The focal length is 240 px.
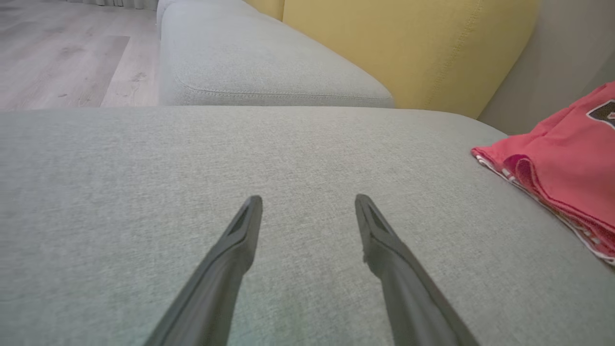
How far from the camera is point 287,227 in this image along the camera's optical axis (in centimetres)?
14.9

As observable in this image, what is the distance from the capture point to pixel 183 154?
0.609 feet

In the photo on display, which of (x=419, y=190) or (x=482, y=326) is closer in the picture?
(x=482, y=326)

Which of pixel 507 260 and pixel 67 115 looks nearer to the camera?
pixel 507 260

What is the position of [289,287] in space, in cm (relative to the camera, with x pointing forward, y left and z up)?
(12.1, 0.9, -5.4)

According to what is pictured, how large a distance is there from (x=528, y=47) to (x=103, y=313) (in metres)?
1.019

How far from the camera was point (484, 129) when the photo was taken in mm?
448

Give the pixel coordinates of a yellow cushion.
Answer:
(408,43)

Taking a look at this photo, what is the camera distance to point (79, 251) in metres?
0.112

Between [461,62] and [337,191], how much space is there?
1.995ft

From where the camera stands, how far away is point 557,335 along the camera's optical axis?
0.137 meters

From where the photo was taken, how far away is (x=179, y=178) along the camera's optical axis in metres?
0.163

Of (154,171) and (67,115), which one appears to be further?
(67,115)

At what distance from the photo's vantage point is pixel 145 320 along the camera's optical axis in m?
0.098

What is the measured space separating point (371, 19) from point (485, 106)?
1.567 ft

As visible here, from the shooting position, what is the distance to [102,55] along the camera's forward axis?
4.245ft

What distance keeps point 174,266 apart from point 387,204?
0.490ft

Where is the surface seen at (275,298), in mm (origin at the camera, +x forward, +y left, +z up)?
(116, 16, -57)
